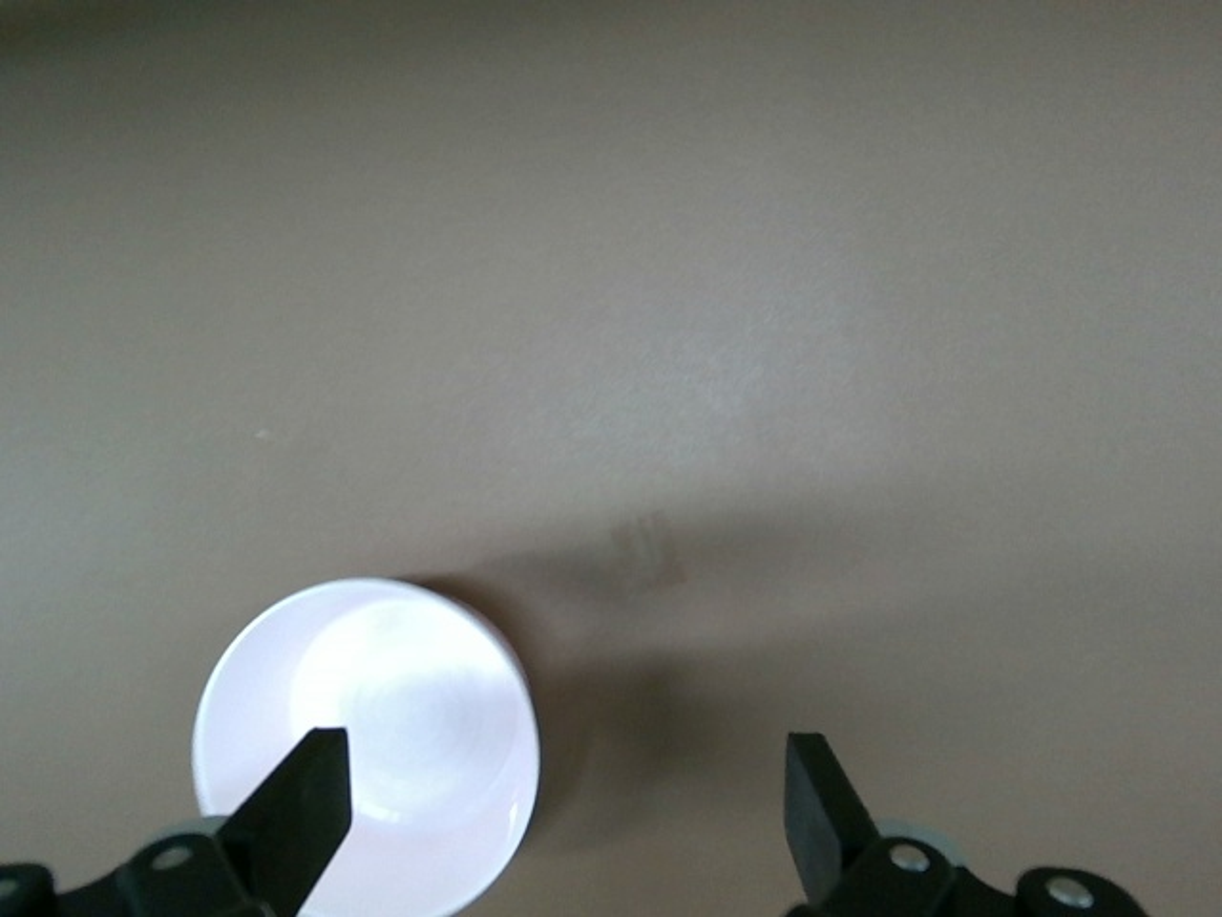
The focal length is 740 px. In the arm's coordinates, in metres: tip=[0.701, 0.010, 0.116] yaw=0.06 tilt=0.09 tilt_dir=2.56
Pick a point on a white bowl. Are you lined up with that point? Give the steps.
White bowl: at (388, 660)
Spot straight below the gripper: (613, 618)
Error right in the picture ≈ -0.088 m
Error up in the picture ≈ -0.017 m
Picture right, in the arm's axes = (cos(yaw), sin(yaw)) = (cos(0.06), sin(0.06)) = (0.998, 0.060)
Picture up, in the arm's axes = (-sin(yaw), cos(yaw)) = (-0.060, 0.998)
Move = error right × picture right + error up × picture up = -0.088 × (0.998, 0.060) + (-0.017) × (-0.060, 0.998) = (-0.087, -0.022) m
Target = tip + move = (0.701, 0.010) + (-0.087, -0.022) = (0.614, -0.012) m
Distance to move = √((-0.087)² + (-0.022)²) = 0.090 m
Lined up (within 0.02 m)? 0.090 ≥ 0.02, so no
